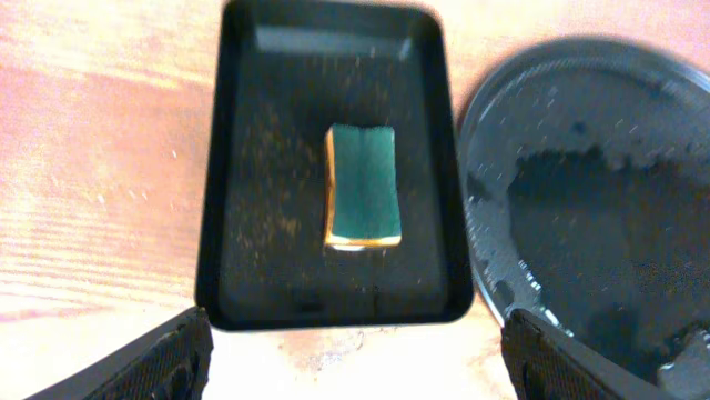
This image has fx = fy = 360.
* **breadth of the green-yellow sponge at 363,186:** 2 inches
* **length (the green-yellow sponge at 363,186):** 4 inches
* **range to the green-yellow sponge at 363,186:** 11 inches
